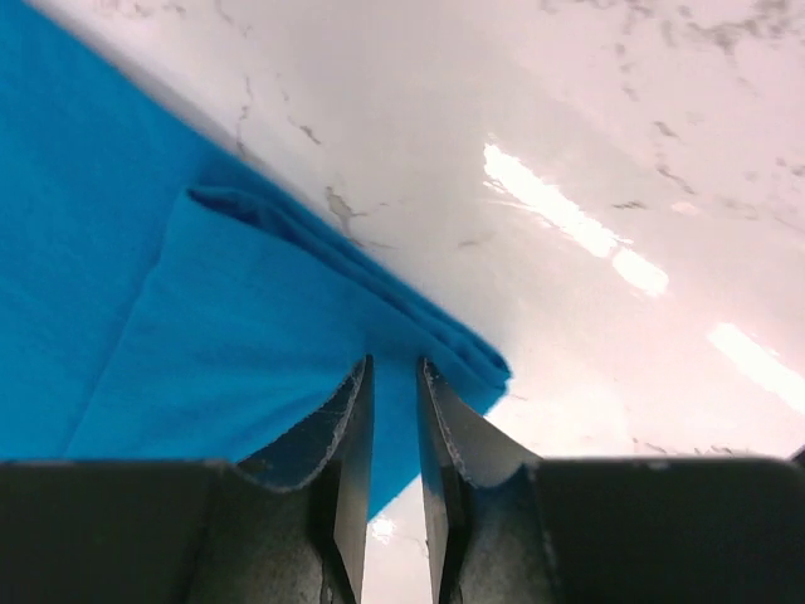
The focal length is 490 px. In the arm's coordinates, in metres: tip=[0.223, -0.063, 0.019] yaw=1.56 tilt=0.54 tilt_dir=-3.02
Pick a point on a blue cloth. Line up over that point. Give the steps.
Blue cloth: at (183, 311)
Where the gripper would land: (396, 360)
Error right in the image ~ -0.067 m
Error up in the image ~ 0.016 m
Image right, in the arm's axes = (cos(yaw), sin(yaw)) = (cos(1.56), sin(1.56)) = (0.011, 1.000)
Image up, in the arm's axes = (-sin(yaw), cos(yaw)) = (-1.000, 0.011)
Move = error right * image right + error up * image up = -0.067 * (0.011, 1.000) + 0.016 * (-1.000, 0.011) = (-0.017, -0.067) m
Target = tip + move = (0.223, -0.063) + (-0.017, -0.067) = (0.206, -0.130) m
Distance to move = sqrt((-0.017)**2 + (-0.067)**2) = 0.069 m
Lined up to begin with (within 0.02 m)? 0.069 >= 0.02, so no
